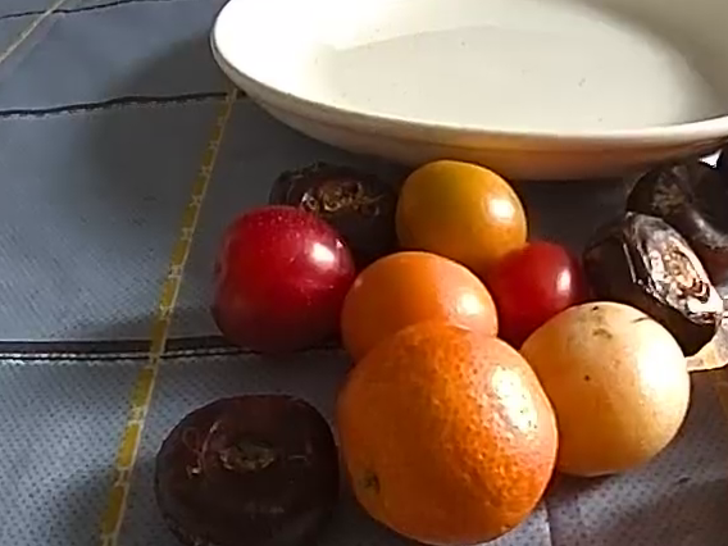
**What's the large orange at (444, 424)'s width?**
about 0.042 m

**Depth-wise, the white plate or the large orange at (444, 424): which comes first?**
the large orange

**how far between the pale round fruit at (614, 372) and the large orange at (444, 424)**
about 0.046 m

